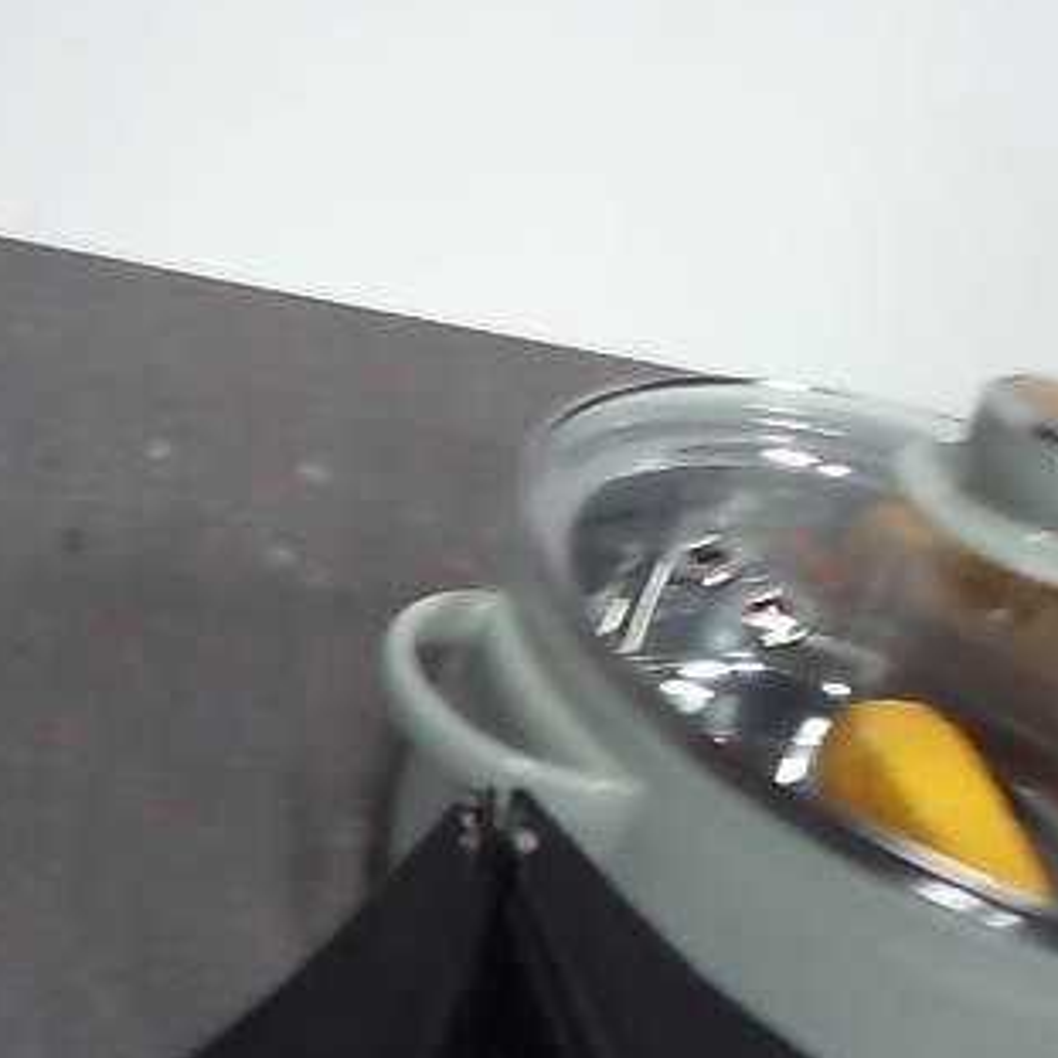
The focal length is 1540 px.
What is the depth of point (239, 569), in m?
0.571
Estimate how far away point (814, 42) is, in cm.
80.2
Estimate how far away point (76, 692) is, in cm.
48.4
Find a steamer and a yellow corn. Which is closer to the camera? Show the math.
Steamer: at (746, 903), depth ≈ 29.8 cm
Yellow corn: at (933, 794), depth ≈ 41.0 cm
Depths: 29.8 < 41.0
Closer: steamer
